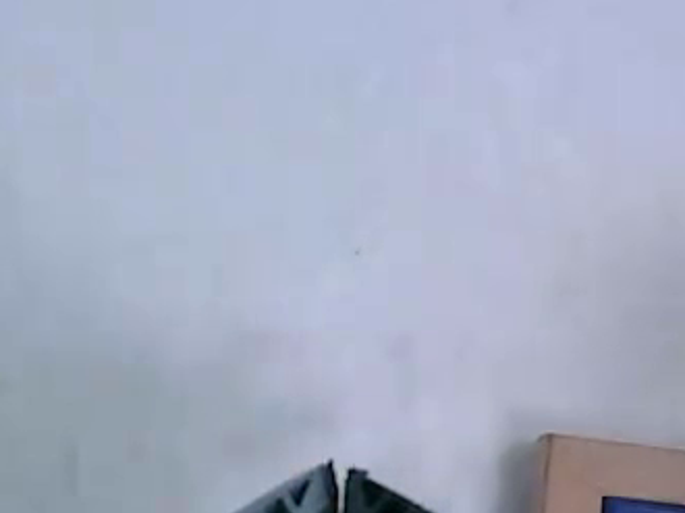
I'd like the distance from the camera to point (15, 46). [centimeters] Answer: 16.6 centimeters
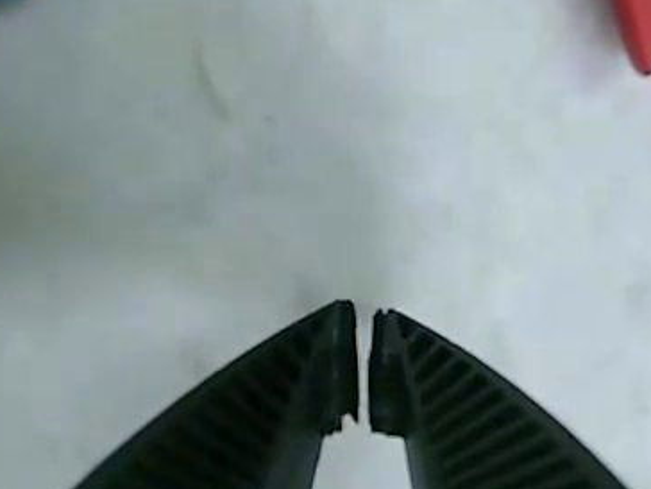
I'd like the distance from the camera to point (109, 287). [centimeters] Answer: 14.3 centimeters
